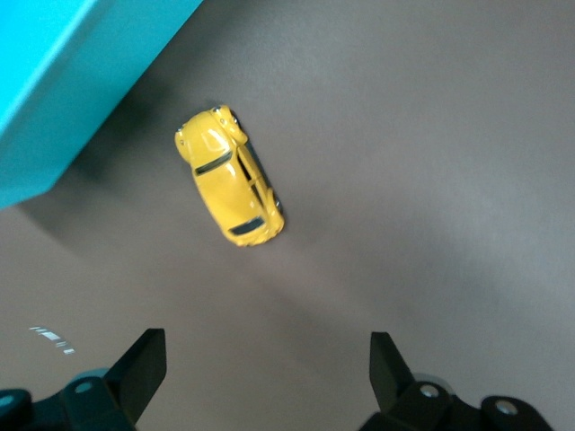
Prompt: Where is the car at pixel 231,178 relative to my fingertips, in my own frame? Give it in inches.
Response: left 1.2, up 3.3 and forward 3.3

